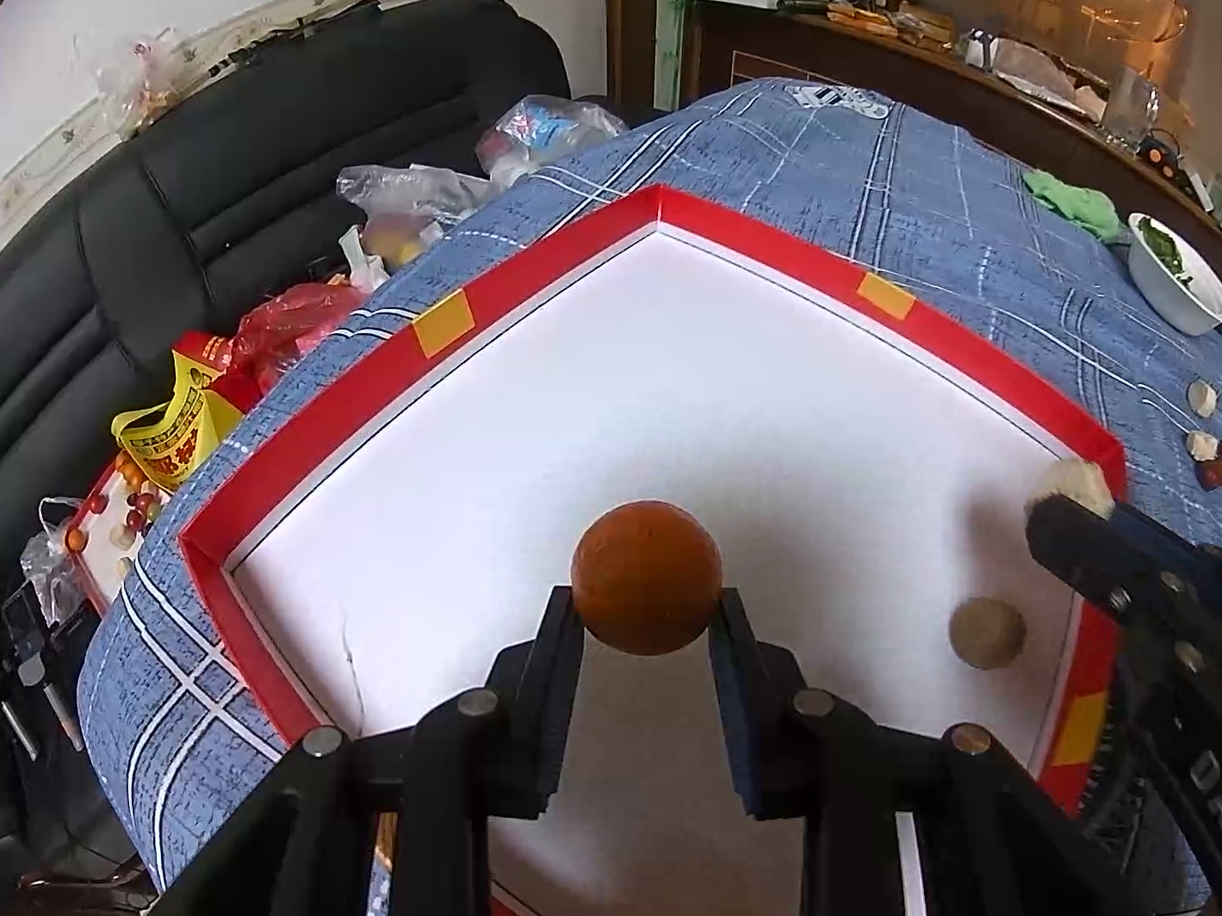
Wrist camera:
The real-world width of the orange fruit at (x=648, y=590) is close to 3.1 centimeters.
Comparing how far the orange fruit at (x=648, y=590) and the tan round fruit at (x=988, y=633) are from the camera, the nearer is the orange fruit.
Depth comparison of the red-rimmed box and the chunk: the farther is the red-rimmed box.
